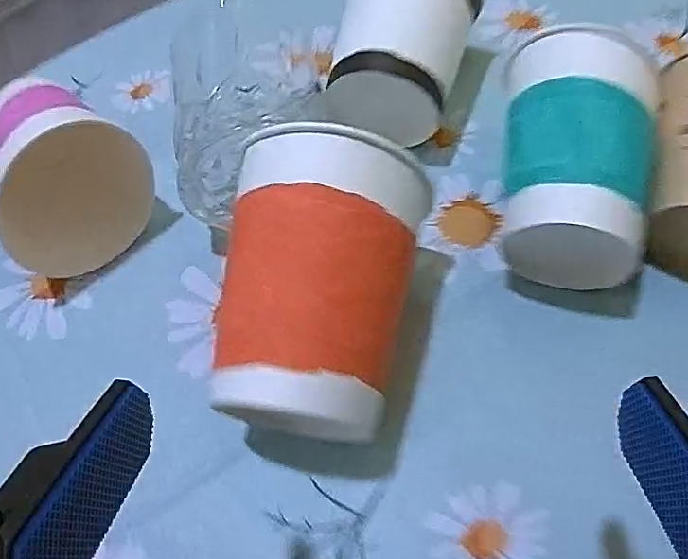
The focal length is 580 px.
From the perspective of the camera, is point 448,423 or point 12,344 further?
point 12,344

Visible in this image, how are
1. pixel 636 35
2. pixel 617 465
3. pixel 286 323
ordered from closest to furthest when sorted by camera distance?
pixel 286 323 → pixel 617 465 → pixel 636 35

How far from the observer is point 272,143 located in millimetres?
192

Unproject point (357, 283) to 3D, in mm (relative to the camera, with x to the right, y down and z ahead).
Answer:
(4, 1, 179)

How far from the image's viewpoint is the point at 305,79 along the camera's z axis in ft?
0.778

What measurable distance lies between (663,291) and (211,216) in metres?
0.197

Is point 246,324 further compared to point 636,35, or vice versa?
point 636,35

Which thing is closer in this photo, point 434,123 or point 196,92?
point 196,92

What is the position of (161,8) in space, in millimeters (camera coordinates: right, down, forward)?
(-133, -187, 368)

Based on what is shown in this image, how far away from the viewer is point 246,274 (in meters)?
0.179

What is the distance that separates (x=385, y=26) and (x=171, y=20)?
0.628 feet

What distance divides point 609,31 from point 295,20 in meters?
0.207

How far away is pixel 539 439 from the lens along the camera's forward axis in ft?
0.657

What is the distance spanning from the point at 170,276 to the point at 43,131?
85 mm

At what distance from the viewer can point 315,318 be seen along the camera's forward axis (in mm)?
171

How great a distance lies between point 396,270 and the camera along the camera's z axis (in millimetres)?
192

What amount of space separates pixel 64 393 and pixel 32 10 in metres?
1.355

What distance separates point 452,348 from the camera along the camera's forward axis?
0.732 ft

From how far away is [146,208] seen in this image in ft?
0.834

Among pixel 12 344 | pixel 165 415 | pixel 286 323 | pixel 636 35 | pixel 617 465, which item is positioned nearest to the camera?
pixel 286 323

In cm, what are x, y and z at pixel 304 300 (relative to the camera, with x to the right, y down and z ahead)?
(-1.2, 0.6, 17.2)

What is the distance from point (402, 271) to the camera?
7.68 inches

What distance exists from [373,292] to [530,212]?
0.210 ft
